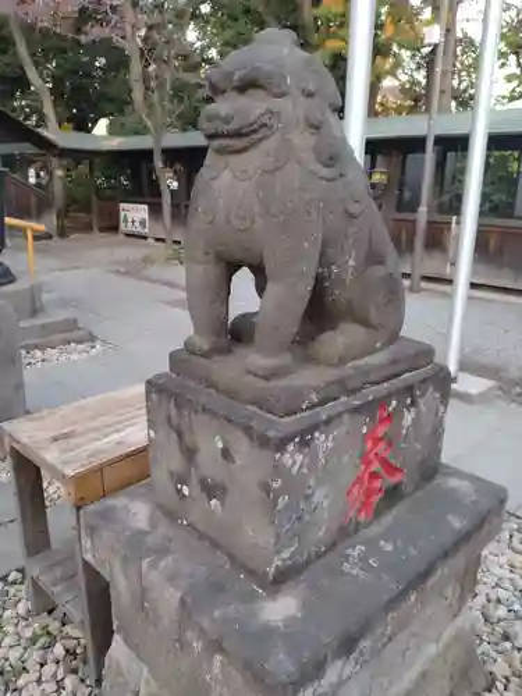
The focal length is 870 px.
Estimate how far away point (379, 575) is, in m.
1.690
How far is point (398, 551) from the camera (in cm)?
175.2
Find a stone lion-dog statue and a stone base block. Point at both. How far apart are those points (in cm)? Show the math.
Stone lion-dog statue: pixel (286, 219), depth ≈ 156.0 cm
Stone base block: pixel (293, 458), depth ≈ 158.8 cm
Offset across the image ≈ 43.4 cm
Depth offset = 158.8 − 156.0 = 2.8 cm
Distance = √(offset across the image² + depth offset²) = √(43.4² + 2.8²) = 43.5 cm
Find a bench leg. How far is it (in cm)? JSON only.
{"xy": [93, 610], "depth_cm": 207.3}
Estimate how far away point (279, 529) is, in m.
1.600
